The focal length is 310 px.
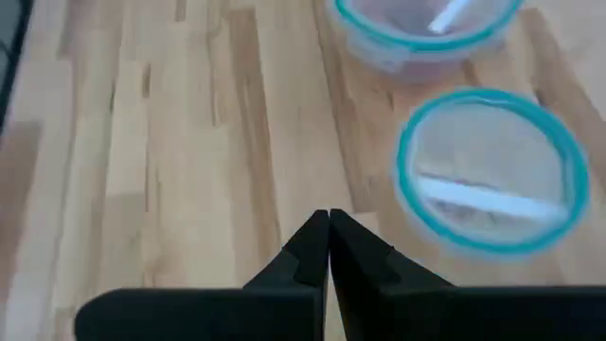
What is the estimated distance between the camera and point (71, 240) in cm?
31.0

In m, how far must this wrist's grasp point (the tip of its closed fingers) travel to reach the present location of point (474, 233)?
0.108

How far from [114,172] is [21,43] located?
0.968 feet

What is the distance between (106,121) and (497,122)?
398 mm

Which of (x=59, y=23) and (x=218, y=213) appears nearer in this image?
(x=218, y=213)

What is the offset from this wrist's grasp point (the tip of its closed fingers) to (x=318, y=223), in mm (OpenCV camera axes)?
(-5, -3, -17)

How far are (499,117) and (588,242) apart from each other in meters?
0.141

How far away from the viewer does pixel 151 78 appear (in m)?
0.382

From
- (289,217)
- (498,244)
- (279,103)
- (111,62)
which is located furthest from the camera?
(111,62)

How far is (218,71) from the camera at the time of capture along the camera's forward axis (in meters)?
0.371

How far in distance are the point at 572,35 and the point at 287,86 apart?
30.8cm

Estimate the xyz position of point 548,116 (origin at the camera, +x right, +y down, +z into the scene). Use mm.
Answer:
(158, -36, 194)

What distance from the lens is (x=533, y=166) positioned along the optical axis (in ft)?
0.618

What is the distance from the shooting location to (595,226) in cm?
24.7

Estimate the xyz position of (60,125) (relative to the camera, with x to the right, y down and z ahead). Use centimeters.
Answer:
(-29.4, -5.7, 37.3)

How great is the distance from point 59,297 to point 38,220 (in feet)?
0.302

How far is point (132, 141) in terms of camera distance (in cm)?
34.9

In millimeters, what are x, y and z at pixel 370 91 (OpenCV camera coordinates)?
(76, -87, 330)

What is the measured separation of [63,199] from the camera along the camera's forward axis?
1.086 feet

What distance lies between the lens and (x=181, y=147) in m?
0.336

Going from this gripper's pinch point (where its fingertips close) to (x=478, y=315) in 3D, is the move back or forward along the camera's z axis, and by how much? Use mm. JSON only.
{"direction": "back", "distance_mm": 74}

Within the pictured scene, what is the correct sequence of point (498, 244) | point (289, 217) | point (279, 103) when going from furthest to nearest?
1. point (279, 103)
2. point (289, 217)
3. point (498, 244)

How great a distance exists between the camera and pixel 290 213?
290 mm

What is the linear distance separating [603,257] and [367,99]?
0.236 metres

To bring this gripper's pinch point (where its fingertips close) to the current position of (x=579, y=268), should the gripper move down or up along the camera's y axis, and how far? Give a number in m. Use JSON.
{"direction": "down", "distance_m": 0.056}

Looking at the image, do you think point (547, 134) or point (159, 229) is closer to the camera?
point (547, 134)
